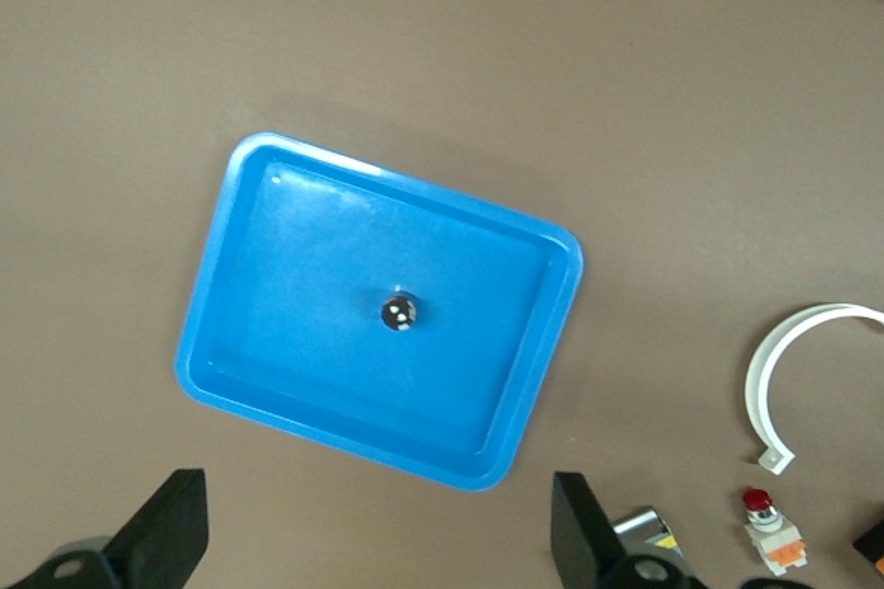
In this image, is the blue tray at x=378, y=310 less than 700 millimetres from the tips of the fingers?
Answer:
yes
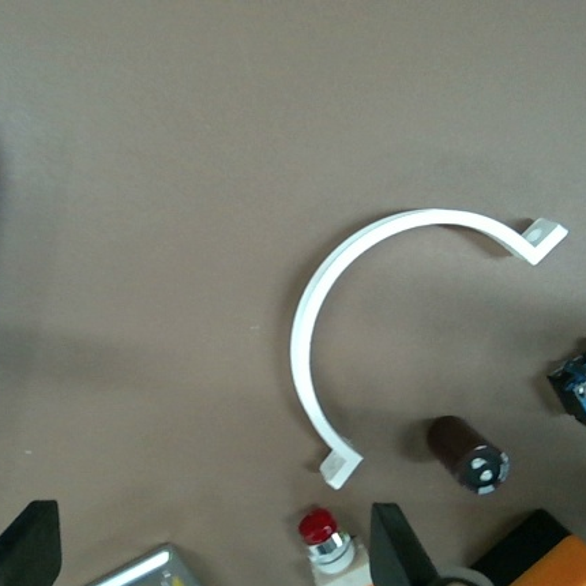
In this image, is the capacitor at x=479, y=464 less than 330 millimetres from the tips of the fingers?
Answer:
yes
